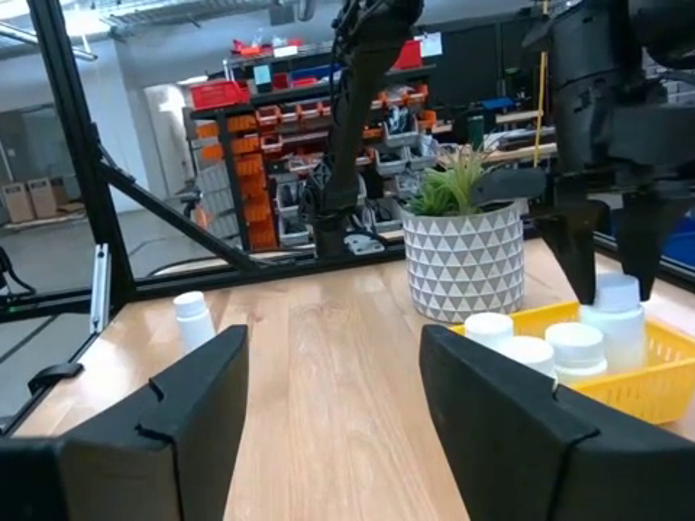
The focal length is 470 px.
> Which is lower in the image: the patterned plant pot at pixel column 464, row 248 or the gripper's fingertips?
the gripper's fingertips
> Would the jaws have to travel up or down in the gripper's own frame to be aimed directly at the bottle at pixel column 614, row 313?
down
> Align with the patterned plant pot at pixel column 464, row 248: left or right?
right
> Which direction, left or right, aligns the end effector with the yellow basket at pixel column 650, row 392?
right
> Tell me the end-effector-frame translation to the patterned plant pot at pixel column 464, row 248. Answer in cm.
17.4 right, 10.5 down, 37.6 forward
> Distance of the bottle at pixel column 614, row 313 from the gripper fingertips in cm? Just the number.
31.8
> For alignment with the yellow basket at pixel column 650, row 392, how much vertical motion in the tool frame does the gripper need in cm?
13.6 down
